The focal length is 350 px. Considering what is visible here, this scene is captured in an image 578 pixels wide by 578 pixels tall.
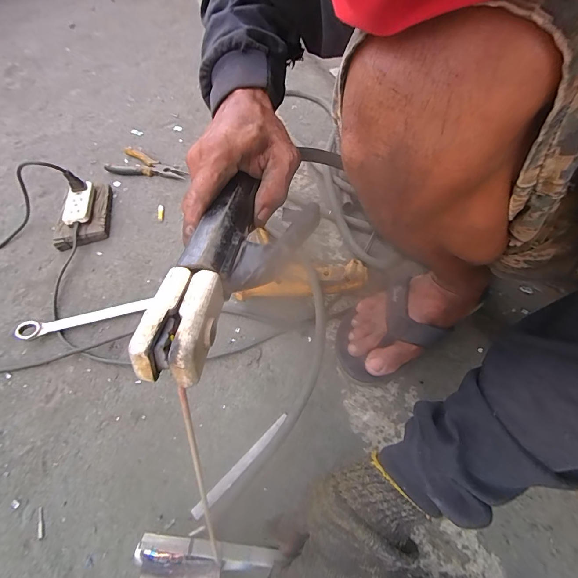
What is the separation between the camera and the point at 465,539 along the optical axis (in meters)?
0.348

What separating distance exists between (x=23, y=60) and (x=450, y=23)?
163.7 cm

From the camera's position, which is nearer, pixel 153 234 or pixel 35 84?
pixel 153 234

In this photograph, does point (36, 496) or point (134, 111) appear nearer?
point (36, 496)

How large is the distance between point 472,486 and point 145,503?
0.339 metres

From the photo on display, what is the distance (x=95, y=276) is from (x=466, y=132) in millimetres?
605

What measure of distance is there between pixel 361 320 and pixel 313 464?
0.186 metres

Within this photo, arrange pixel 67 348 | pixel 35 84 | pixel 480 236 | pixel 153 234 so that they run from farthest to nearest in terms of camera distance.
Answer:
pixel 35 84, pixel 153 234, pixel 67 348, pixel 480 236

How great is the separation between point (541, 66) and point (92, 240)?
67.6 centimetres

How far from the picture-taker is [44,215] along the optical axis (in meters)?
0.695

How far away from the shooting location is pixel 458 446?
0.243m

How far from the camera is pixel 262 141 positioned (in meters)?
0.266

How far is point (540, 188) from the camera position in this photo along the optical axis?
0.175 meters

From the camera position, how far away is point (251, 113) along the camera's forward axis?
0.275 meters

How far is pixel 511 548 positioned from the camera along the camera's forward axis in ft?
1.127

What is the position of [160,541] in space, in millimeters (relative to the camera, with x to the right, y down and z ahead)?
(-116, 226, 312)

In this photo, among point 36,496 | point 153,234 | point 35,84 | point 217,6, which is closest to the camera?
point 217,6

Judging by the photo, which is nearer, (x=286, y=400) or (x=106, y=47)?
(x=286, y=400)

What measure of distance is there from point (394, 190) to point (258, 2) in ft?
0.861

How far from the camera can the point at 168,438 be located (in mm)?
428

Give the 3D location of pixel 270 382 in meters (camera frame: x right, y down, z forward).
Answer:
(-0.024, 0.123, 0.460)

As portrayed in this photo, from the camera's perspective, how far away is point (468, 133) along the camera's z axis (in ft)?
0.454

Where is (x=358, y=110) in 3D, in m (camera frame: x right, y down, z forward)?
(0.032, -0.081, 0.159)
